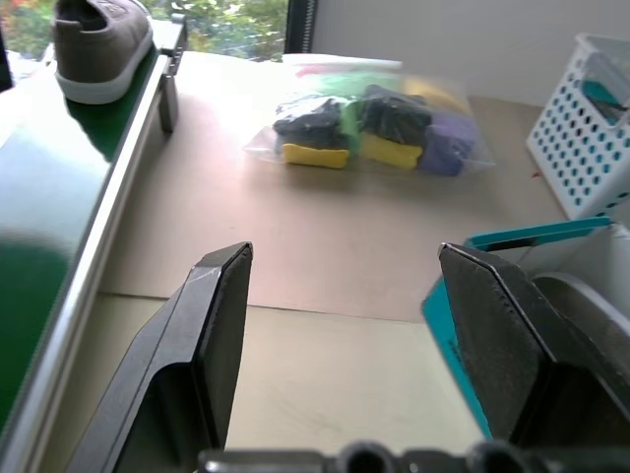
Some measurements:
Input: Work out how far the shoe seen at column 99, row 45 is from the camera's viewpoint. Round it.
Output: about 31 centimeters
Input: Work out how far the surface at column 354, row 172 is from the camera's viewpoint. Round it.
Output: about 43 centimeters
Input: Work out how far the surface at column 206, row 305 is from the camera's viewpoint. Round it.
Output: about 7 centimeters
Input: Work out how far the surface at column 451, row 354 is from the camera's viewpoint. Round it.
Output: about 29 centimeters
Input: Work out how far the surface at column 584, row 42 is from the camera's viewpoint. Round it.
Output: about 41 centimeters
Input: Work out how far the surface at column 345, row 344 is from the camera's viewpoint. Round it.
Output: about 29 centimeters
